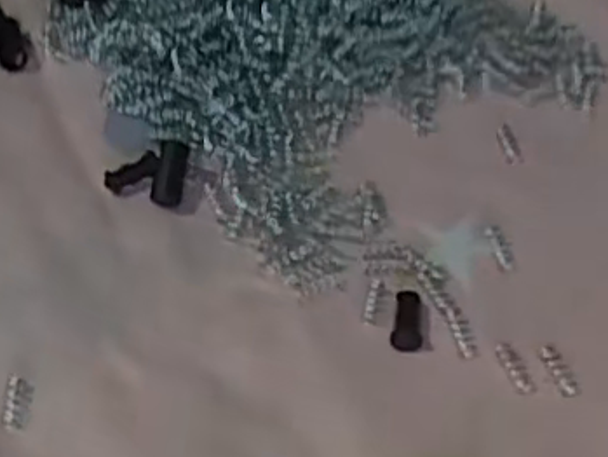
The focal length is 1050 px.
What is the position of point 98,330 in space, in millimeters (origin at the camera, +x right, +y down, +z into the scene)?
(-53, 27, 275)

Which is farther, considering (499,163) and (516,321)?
(499,163)

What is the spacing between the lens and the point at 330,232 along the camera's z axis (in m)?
0.294

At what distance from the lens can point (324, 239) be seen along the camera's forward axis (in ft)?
0.962

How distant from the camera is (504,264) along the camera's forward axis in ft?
0.941

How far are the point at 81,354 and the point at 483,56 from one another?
6.32 inches

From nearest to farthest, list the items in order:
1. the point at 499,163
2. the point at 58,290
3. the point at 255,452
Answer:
the point at 255,452 → the point at 58,290 → the point at 499,163

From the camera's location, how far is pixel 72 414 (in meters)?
0.260

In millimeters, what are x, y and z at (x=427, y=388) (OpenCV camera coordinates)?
(32, 41, 265)

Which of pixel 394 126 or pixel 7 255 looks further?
pixel 394 126

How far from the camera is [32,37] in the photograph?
1.141 ft

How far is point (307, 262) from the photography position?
0.287 meters

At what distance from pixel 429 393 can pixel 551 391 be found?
31mm

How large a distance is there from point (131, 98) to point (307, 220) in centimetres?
7.2

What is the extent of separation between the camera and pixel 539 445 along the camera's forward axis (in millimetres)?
255

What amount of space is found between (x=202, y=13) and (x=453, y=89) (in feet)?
0.278

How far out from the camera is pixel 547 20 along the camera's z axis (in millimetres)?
347

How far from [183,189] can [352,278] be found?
57 mm

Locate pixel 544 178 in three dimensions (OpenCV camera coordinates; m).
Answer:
(0.072, -0.015, 0.309)

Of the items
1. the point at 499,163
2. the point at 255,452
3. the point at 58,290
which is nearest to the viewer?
the point at 255,452

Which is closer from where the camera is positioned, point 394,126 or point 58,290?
point 58,290

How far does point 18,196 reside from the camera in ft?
1.005

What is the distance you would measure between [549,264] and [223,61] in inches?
4.67
